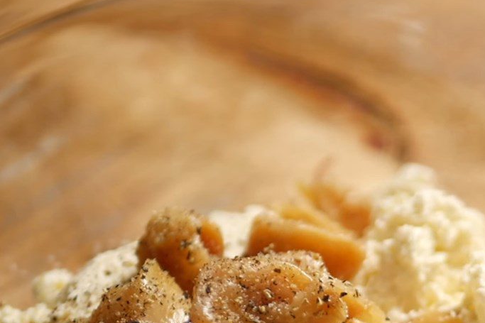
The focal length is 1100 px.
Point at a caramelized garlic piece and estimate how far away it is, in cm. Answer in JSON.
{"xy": [274, 301], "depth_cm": 13.6}
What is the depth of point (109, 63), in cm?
19.5
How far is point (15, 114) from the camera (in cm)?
18.3
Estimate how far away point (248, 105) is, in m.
0.204
